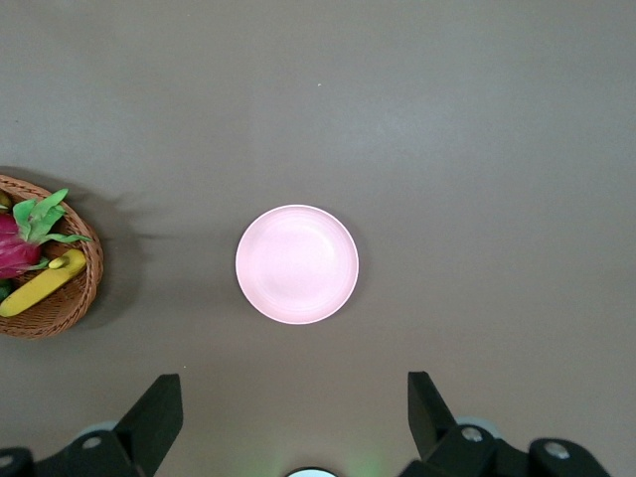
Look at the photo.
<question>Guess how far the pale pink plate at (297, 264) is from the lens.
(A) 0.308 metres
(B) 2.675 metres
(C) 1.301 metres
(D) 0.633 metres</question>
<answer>D</answer>
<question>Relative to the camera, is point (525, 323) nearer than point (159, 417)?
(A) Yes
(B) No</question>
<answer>B</answer>
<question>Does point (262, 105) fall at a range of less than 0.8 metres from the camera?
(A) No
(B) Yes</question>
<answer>B</answer>
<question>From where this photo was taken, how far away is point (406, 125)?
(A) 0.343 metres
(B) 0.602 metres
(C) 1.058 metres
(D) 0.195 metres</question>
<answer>B</answer>
